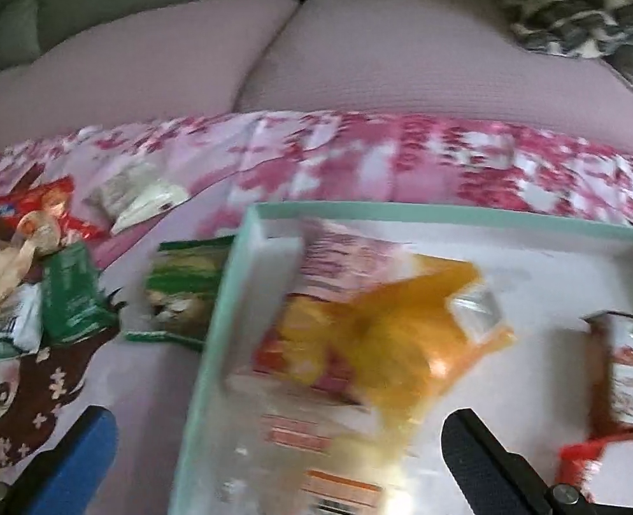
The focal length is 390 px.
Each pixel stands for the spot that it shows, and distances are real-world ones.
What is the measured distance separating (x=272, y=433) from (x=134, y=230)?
8.06 inches

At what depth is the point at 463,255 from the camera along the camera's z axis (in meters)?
0.234

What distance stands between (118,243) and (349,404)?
0.210 meters

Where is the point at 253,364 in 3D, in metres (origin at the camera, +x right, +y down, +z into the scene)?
(-0.029, 0.050, 0.177)

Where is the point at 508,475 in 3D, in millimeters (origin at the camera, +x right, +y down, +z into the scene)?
(44, 46, 70)

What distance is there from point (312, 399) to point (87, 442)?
0.350ft

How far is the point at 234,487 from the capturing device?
163mm

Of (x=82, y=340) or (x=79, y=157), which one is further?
(x=79, y=157)

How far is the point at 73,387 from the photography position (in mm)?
201

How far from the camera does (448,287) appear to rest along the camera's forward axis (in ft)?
0.506

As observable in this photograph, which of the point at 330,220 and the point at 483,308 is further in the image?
the point at 330,220

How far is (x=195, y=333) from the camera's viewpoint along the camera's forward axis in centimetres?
20.8

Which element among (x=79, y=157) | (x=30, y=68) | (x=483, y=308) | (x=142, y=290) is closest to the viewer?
(x=483, y=308)

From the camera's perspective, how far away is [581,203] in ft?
0.838

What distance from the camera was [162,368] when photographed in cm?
20.7

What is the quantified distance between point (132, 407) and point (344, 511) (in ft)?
0.462

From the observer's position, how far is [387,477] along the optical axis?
12.0 cm

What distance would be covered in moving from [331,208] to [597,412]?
0.628 ft

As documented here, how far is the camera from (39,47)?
2.768 ft

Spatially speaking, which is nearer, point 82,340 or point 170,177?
point 82,340

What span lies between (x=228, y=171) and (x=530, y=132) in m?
0.271

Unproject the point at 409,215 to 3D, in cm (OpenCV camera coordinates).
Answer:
(5.6, -2.6, 22.9)

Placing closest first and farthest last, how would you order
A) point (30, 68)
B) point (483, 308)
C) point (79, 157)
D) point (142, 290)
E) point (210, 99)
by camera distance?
point (483, 308), point (142, 290), point (79, 157), point (210, 99), point (30, 68)
